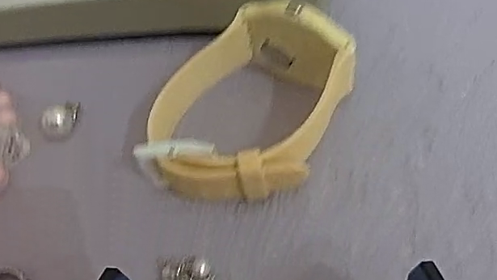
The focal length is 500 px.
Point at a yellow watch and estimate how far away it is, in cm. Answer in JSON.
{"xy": [287, 37], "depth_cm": 17.9}
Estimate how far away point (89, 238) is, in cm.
15.9
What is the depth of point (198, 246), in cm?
15.6
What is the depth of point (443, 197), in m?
0.162
